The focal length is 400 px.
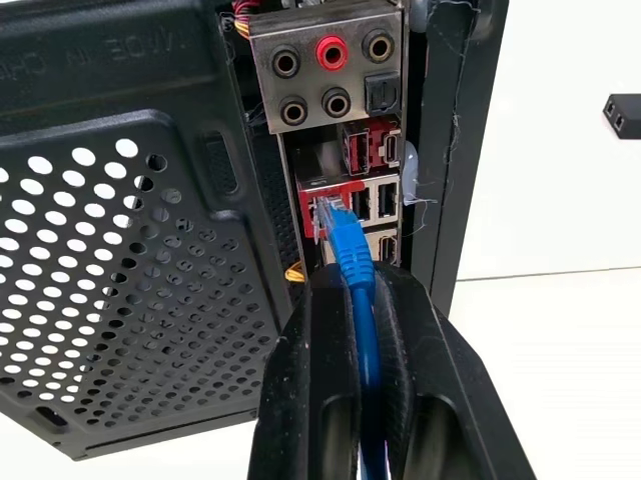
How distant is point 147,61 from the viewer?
8.0cm

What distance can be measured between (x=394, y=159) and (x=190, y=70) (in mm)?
55

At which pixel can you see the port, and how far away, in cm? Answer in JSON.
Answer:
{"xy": [308, 212], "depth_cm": 11.8}

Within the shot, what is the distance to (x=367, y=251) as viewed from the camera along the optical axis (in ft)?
0.295

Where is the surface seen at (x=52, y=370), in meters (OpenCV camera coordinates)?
(-0.089, 0.044, 0.132)

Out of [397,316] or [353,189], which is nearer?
[397,316]

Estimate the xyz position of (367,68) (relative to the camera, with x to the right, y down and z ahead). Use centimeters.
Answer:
(1.2, -4.0, 9.2)

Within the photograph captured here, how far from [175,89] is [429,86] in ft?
0.191

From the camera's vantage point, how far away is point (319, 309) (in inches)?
2.78

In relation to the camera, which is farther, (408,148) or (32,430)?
(32,430)

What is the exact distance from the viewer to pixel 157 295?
120 millimetres

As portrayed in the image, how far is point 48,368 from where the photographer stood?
13.1 centimetres

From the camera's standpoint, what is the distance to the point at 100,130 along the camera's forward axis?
0.087 meters

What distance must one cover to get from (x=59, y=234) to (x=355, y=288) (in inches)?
3.11

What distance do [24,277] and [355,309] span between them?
9.4 centimetres

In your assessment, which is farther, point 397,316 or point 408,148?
point 408,148

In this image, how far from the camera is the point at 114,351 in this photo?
0.433 feet

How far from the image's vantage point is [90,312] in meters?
0.121

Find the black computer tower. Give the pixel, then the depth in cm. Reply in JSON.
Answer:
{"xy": [131, 250], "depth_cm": 10.9}

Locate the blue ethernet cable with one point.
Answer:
[353, 250]
